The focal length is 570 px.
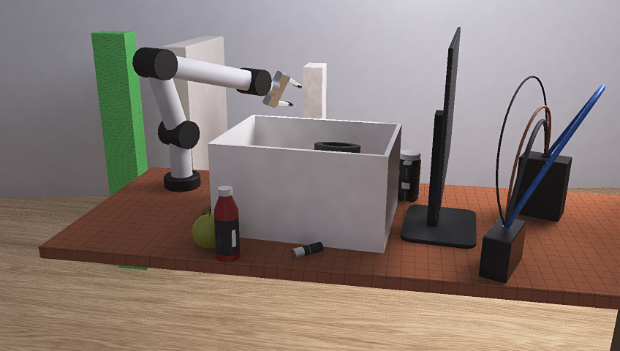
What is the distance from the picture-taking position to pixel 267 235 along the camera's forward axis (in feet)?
4.26

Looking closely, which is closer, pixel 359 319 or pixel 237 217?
pixel 237 217

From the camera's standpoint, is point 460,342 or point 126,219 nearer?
point 126,219

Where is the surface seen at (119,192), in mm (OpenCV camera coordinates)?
(-533, 48, 1594)

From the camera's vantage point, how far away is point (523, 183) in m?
1.43

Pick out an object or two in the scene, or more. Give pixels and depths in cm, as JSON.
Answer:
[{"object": "jar", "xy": [409, 175], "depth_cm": 150.0}, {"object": "monitor", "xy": [451, 219], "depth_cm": 139.5}, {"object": "bottle", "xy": [227, 226], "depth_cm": 117.4}, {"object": "battery", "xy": [306, 250], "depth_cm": 122.0}]

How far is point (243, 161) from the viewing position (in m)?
1.25

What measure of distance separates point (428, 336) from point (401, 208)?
3.105ft

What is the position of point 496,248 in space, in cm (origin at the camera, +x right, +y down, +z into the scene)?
(36.4, 14.3, 110.8)

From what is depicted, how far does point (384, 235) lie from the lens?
1.23 metres

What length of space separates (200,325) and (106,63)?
1170 mm

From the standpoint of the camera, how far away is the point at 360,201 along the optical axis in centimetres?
121.7

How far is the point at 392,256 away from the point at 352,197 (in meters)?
0.16

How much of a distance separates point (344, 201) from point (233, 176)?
0.26 metres

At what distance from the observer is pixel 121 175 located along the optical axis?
2588mm

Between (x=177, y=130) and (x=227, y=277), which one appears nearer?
(x=177, y=130)

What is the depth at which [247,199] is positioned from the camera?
1.28m

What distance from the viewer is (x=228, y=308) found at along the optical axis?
241.5 cm
